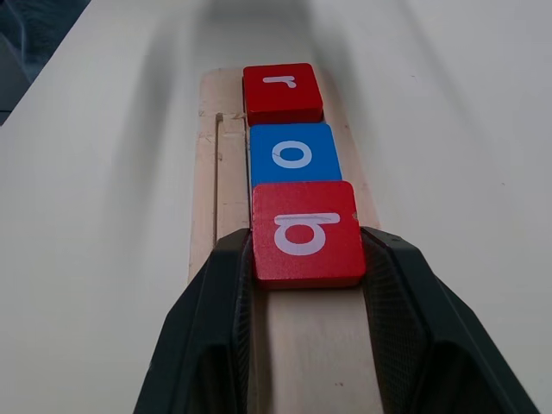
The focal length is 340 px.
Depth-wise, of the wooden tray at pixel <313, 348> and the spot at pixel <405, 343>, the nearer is the spot at pixel <405, 343>.
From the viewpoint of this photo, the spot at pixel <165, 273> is 12.6cm away.
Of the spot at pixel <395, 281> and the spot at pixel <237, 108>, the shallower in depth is the spot at pixel <395, 281>.
